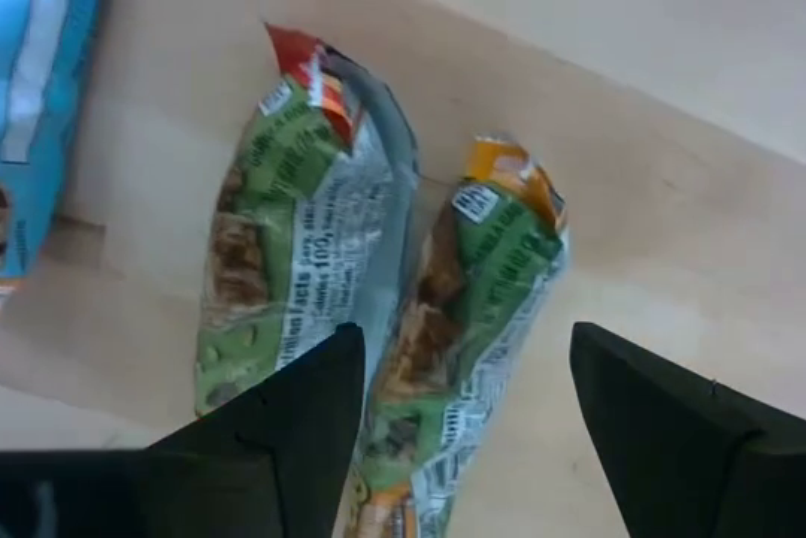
What's the camera depth reading for the green bar?
(a) 20.2 cm (b) 10.0 cm
b
